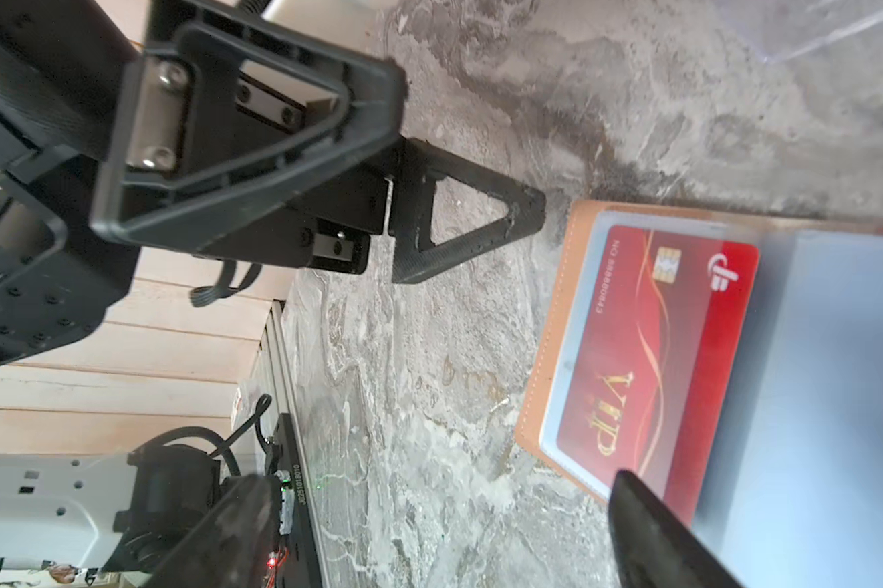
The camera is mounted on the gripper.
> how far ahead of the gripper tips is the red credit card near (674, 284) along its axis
About 6.9 cm.
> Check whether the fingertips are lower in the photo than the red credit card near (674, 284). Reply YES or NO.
YES.
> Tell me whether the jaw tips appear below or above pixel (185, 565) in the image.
Above.
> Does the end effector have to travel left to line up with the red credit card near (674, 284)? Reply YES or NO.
NO.
